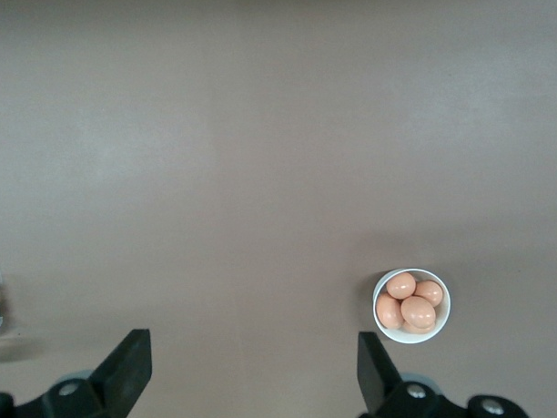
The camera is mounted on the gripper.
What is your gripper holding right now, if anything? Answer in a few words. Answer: Nothing, it's empty
I'd like the distance from the camera to the spot at (60, 114). Roughly is fine. Answer: approximately 55 cm
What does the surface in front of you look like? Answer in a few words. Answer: A plain, smooth, greyish-beige surface
Farther one, the spot at (127, 392) or the spot at (185, 326)? Answer: the spot at (185, 326)
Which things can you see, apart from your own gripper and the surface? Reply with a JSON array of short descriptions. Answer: ["white bowl", "smooth peach-coloured egg-shaped objects", "partly visible object at the left edge"]
Estimate how far from the lens the point at pixel (411, 340) is. Roughly is fine. Answer: approximately 53 cm
What distance is the spot at (187, 41) from the camera at? Roughly is fine. Answer: approximately 54 cm
